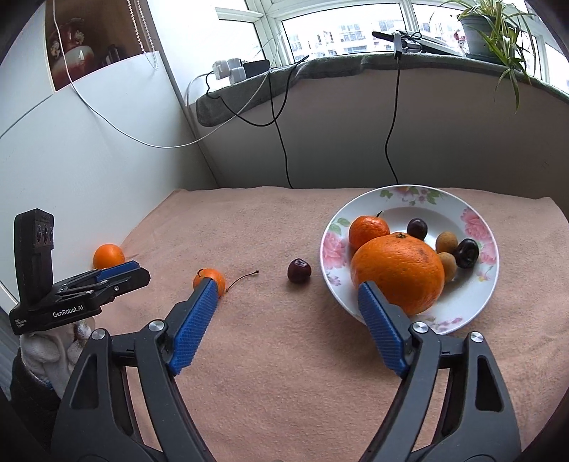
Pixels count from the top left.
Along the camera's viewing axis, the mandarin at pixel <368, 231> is 185 mm out.
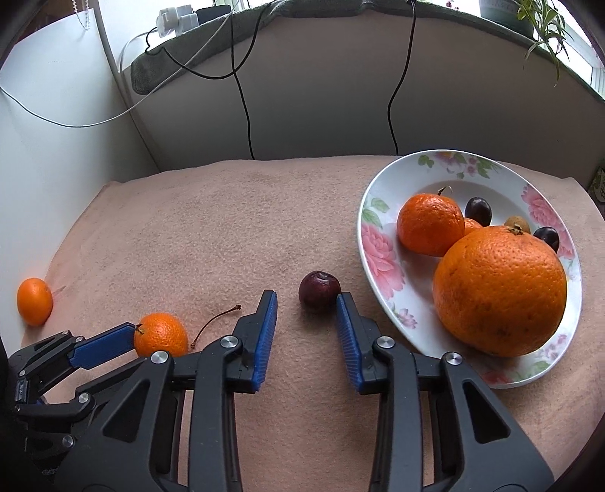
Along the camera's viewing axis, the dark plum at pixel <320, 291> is 122 mm out.
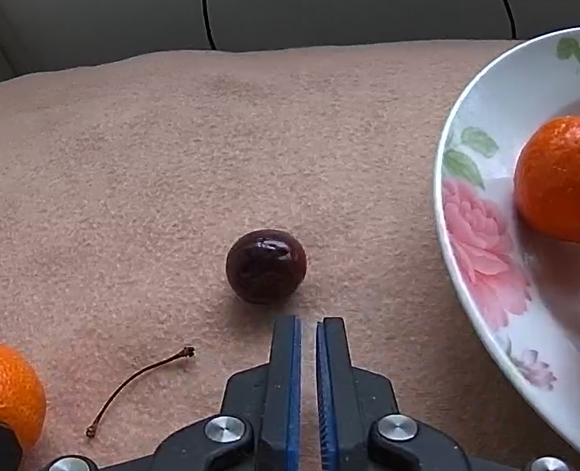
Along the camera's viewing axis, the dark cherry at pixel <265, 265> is 141 mm out.
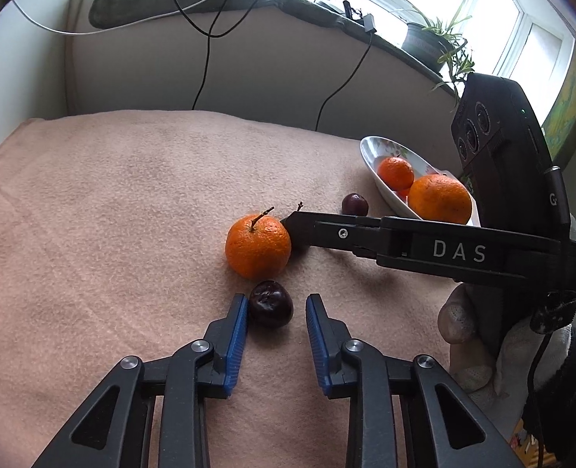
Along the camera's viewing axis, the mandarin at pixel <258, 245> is 120 mm out.
